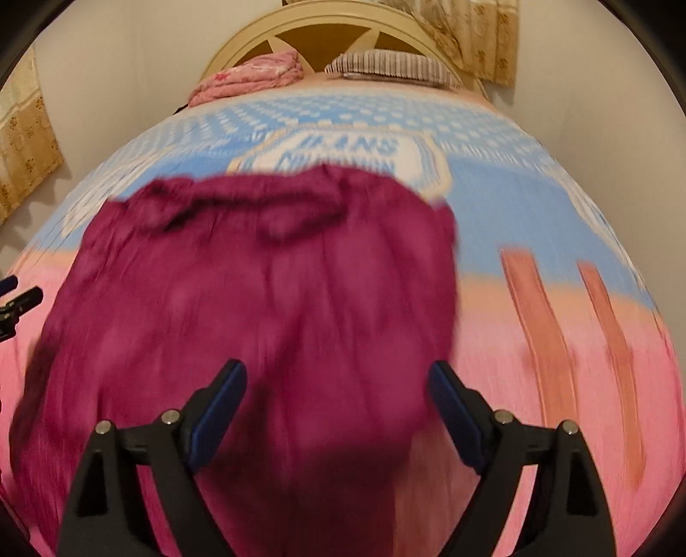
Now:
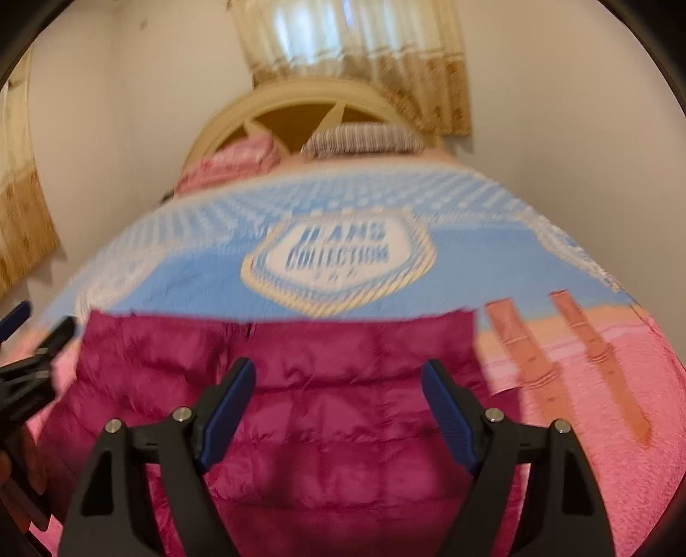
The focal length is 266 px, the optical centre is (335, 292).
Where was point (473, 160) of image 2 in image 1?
[511, 112]
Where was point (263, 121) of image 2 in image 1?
[289, 40]
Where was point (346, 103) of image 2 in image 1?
[381, 30]
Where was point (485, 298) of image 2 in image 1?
[502, 240]
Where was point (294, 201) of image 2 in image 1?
[305, 111]
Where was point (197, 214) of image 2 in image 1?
[201, 121]
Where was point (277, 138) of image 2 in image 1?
[302, 56]
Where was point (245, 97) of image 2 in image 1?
[272, 13]
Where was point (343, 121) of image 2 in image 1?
[376, 47]
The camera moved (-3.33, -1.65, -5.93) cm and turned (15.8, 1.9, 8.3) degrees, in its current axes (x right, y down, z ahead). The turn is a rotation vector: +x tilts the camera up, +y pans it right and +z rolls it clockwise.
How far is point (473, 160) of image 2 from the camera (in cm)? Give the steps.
Same point in image 1: (511, 112)
Lens distortion: too large to triangulate
Depth by eye ≈ 142.4 cm
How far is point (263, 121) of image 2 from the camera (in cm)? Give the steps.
Same point in image 1: (289, 40)
Lens distortion: too large to triangulate
Depth by eye ≈ 133.7 cm
